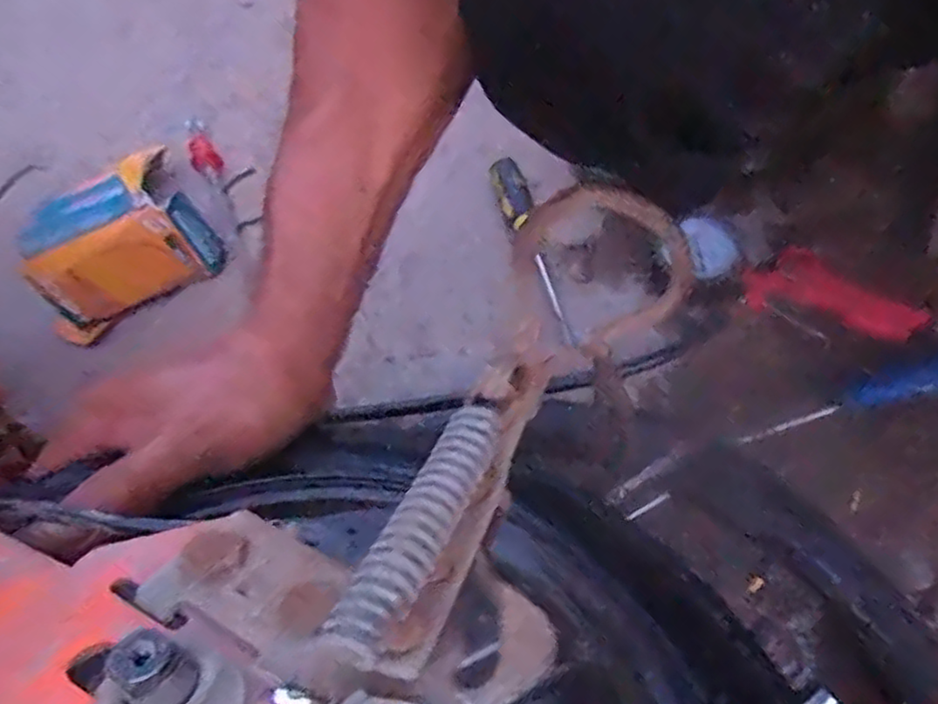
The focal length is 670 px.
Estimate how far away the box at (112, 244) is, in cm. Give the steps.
Endpoints: (36, 292), (220, 187)
Physical span ≈ 16.9 cm
Span in pixels = sqrt((220 - 36)^2 + (292 - 187)^2) = 212 px
Depth = focal length * physical span / span in pixels = 670 * 16.9 / 212 = 53.4 cm
